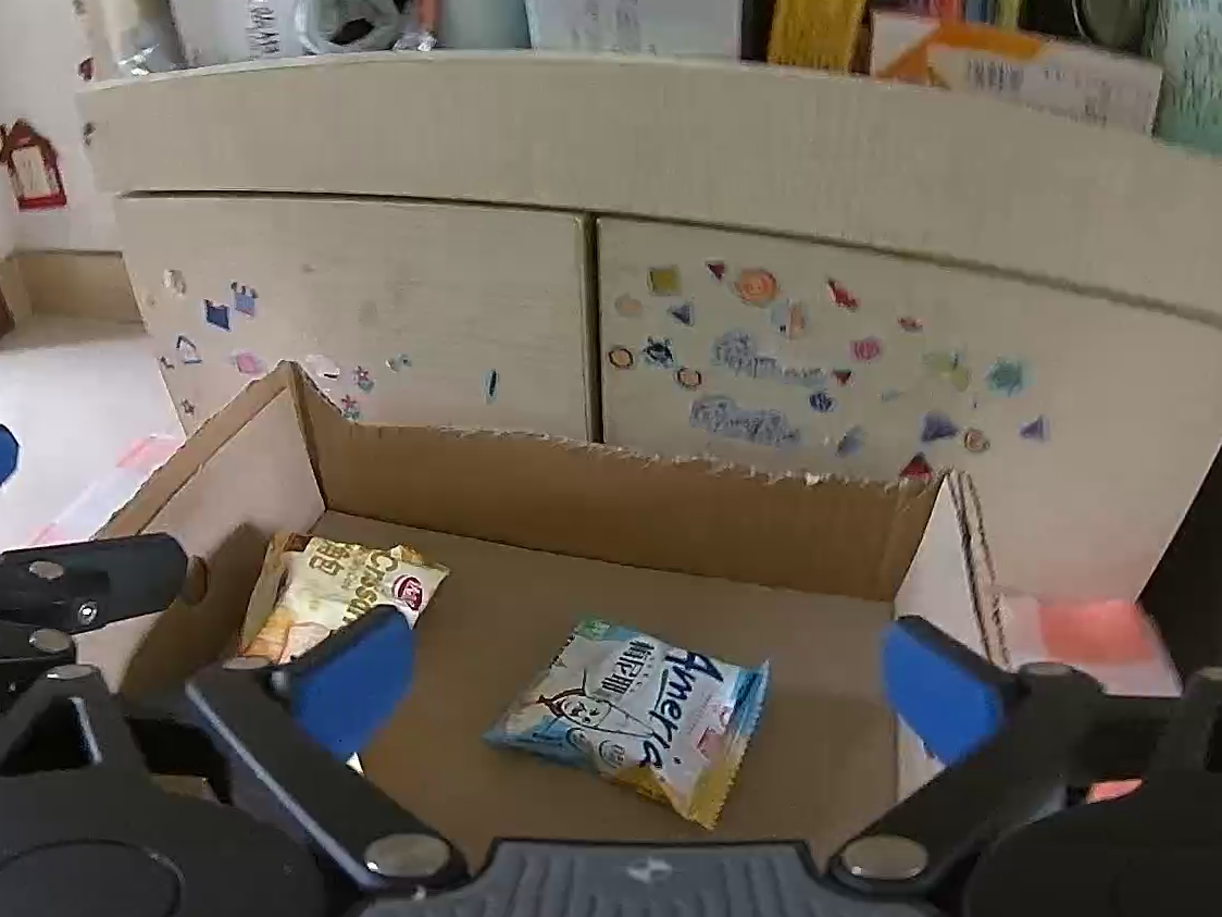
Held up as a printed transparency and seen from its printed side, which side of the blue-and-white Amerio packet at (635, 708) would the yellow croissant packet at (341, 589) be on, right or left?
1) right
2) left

2

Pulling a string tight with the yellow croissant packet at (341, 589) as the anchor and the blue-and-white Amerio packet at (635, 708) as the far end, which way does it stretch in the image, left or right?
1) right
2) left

1

